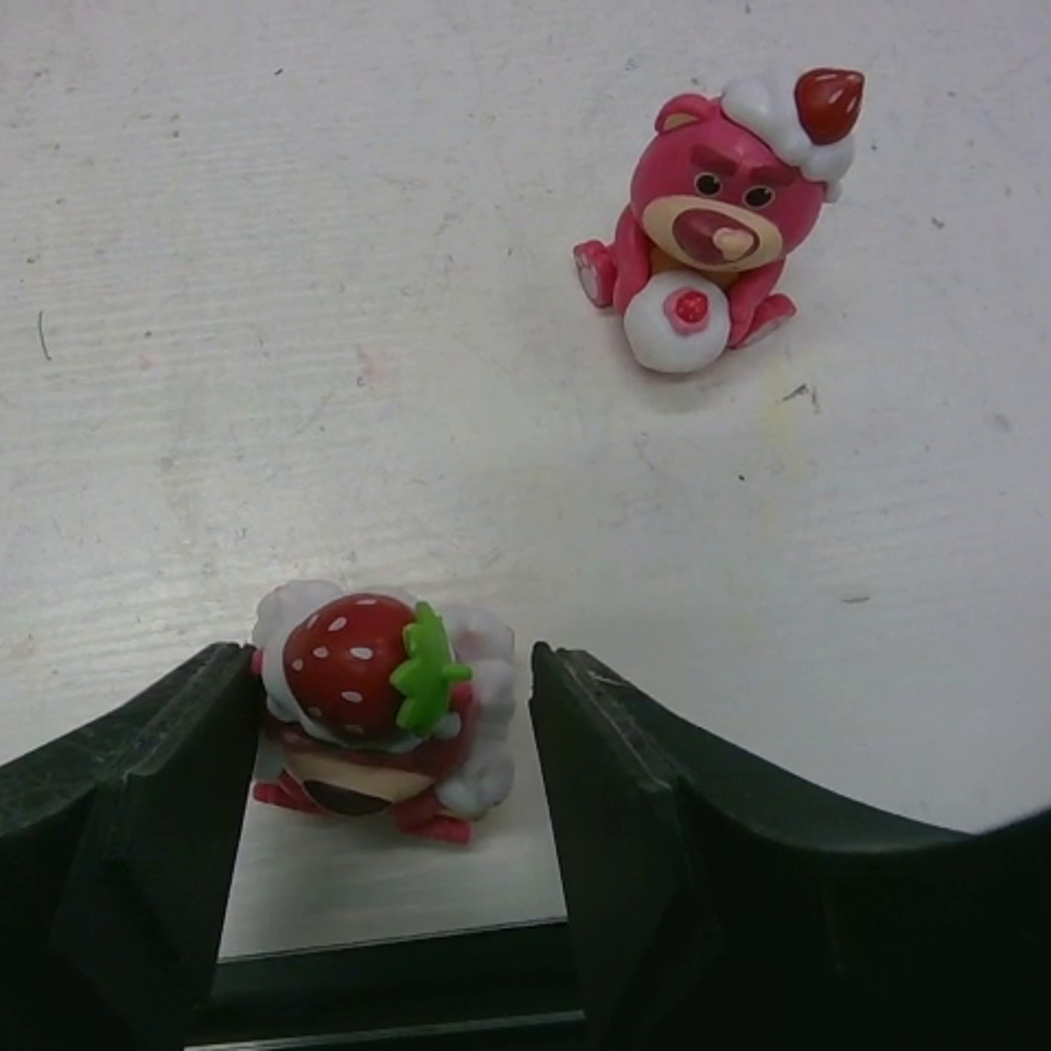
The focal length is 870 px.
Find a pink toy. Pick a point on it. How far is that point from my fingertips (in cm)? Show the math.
Where the fingertips would meet: at (388, 631), depth: about 14.9 cm
Pink toy: at (738, 174), depth: about 15.4 cm
Forward = object depth - fingertip depth = 15.4 - 14.9 = 0.5 cm
Right of the fingertips: about 6.3 cm
Down from the fingertips: about -8.1 cm
Total distance = sqrt(forward^2 + right^2 + down^2) = sqrt(0.5^2 + 6.3^2 + (-8.1)^2) = 10.3 cm
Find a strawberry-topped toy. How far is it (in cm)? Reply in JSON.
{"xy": [393, 701], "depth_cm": 12.0}
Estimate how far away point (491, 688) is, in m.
0.15
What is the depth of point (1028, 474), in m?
0.19
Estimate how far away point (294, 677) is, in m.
0.12
